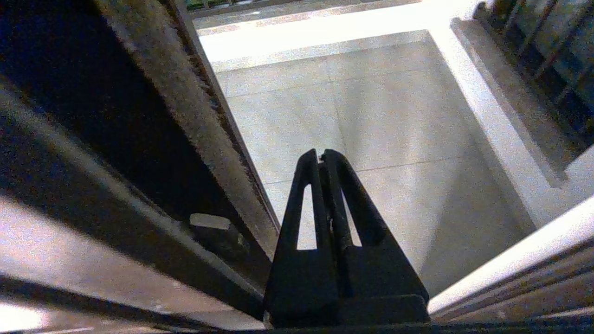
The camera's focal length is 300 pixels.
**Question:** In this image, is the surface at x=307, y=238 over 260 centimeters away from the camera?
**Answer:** nope

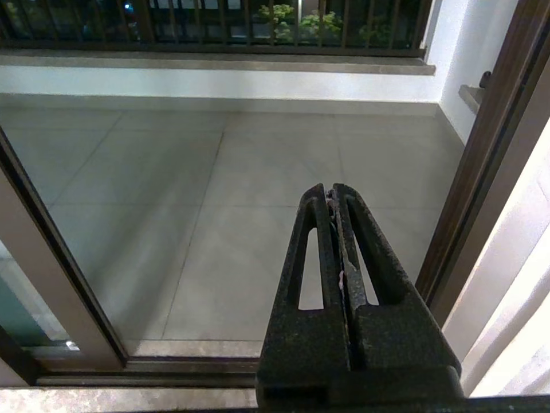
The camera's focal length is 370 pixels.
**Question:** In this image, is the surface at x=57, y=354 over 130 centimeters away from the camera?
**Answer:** nope

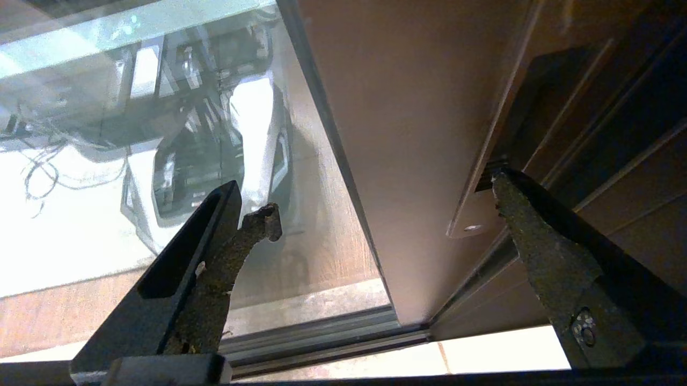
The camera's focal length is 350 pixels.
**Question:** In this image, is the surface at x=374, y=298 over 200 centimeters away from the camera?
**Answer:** nope

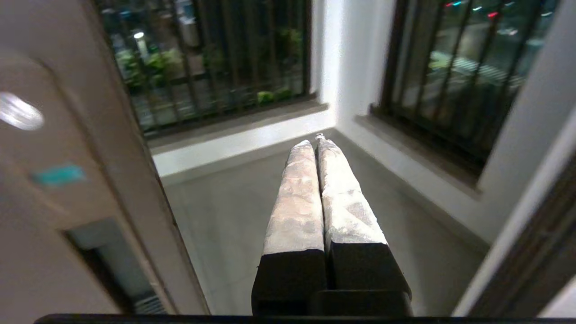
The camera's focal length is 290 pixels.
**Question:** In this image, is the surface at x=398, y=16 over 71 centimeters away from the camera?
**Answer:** yep

